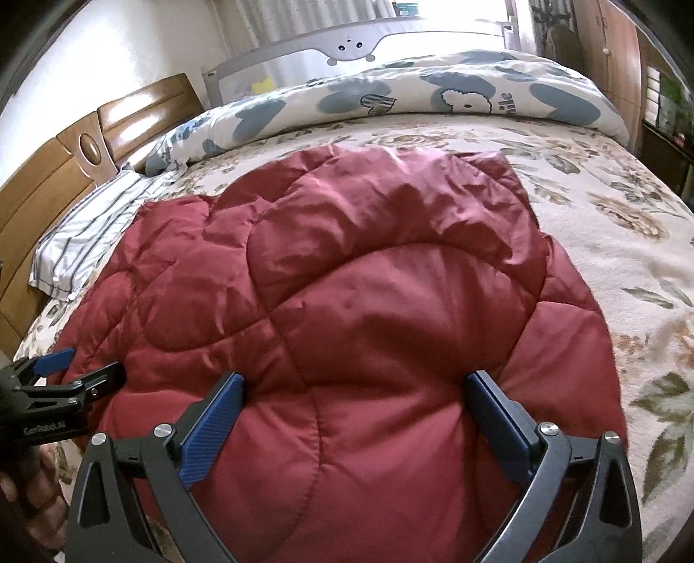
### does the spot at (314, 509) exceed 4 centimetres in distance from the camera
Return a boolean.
True

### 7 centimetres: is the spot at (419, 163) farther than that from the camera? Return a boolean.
True

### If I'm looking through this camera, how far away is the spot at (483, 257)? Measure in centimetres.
12.1 centimetres.

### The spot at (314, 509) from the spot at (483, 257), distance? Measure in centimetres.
13.2 centimetres.

